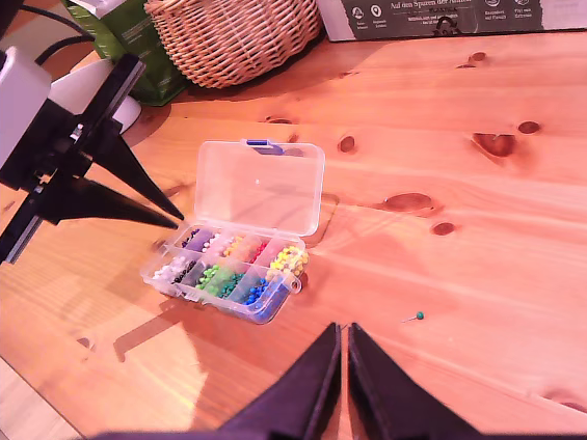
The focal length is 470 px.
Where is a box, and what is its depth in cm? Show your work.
Pixel: (227, 262)
Edge pixels: (213, 305), (266, 140)
Span in the image = sqrt((266 - 213)^2 + (305 - 140)^2) = 173 px
True span: about 12.8 cm
Distance from the camera = focal length * true span / span in the image = 470 * 12.8 / 173 = 34.8 cm
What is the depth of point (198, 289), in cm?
32.4
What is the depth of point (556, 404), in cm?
20.7
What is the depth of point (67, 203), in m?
0.312
